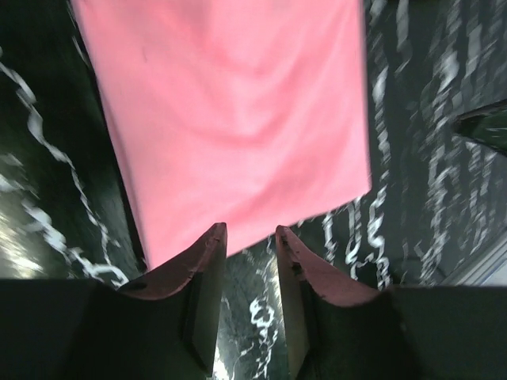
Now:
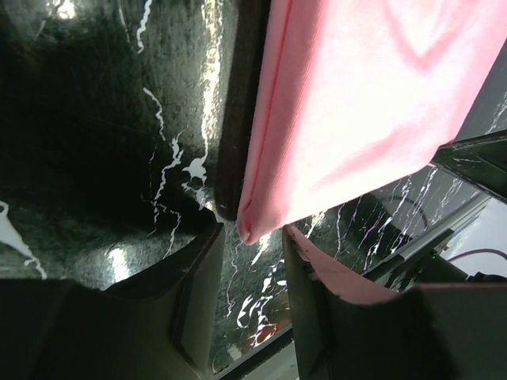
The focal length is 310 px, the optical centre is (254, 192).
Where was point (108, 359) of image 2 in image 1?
on the gripper
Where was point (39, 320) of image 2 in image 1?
on the gripper
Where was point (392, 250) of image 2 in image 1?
hidden
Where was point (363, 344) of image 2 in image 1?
on the gripper
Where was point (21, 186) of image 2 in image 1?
out of view
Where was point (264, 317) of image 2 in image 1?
out of view
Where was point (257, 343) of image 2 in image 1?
out of view
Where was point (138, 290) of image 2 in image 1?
on the gripper
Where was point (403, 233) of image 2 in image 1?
hidden
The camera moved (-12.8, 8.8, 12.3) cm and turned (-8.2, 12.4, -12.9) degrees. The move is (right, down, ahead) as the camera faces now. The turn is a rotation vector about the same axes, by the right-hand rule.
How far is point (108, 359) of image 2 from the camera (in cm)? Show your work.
Same point in image 1: it moves with the camera, so can't triangulate
Depth ≈ 4.6 cm
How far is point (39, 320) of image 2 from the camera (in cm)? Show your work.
Same point in image 1: it moves with the camera, so can't triangulate
Depth ≈ 3.2 cm
